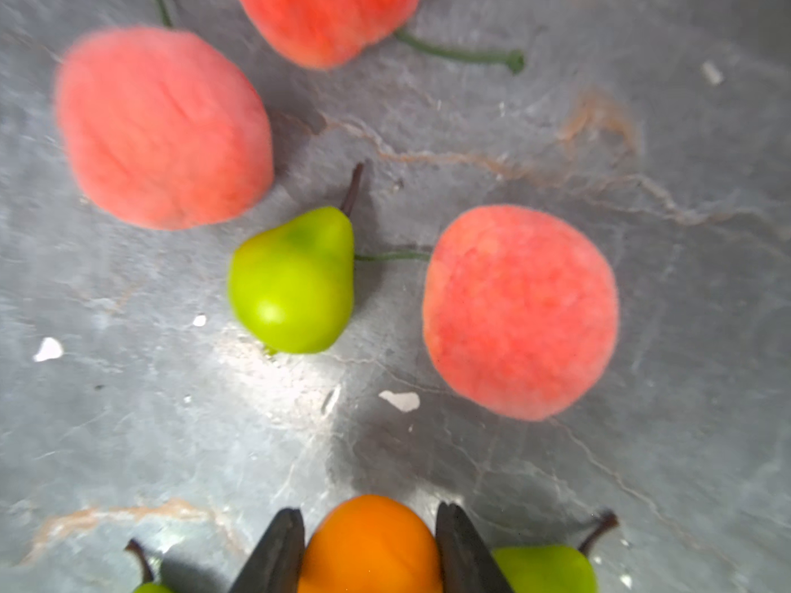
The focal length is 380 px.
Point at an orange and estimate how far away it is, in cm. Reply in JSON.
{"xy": [370, 589], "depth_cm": 7.5}
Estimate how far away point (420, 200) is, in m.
0.101
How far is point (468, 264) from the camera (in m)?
0.068
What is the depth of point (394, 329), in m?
0.107
